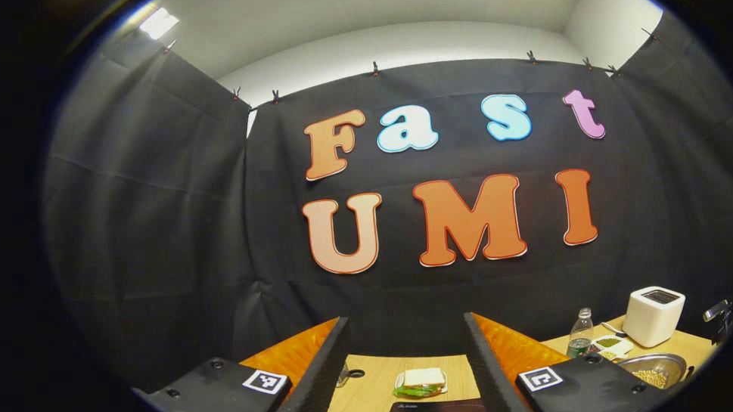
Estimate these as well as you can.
(1) Quick check: how far is the point at (288, 54) from the point at (582, 197)?
a. 1192 cm
b. 329 cm
c. 173 cm
d. 626 cm
Solution: b.
(2) Quick check: how far is the point at (406, 48) from the point at (281, 49)?
a. 261 cm
b. 101 cm
c. 162 cm
d. 63 cm
Solution: c.
(3) Quick check: how far is the point at (448, 212) from the point at (222, 216)?
a. 240 cm
b. 82 cm
c. 410 cm
d. 140 cm
Solution: b.
(4) Estimate how far from the lens the point at (448, 212) is.
a. 71 cm
b. 50 cm
Solution: a.
(5) How far away from the viewer does the point at (288, 54) sit?
a. 335 cm
b. 236 cm
c. 476 cm
Solution: b.
(6) From where this photo was taken, how far away is the point at (582, 197)?
a. 104 cm
b. 57 cm
Solution: b.
(7) Looking at this photo, would you say the point at (281, 49) is nearer to the camera than the point at (222, 216)?
a. No
b. Yes
Solution: a.
(8) Figure out whether the point at (302, 376) or the point at (406, 48) is nearer the camera.
a. the point at (302, 376)
b. the point at (406, 48)
Solution: a.
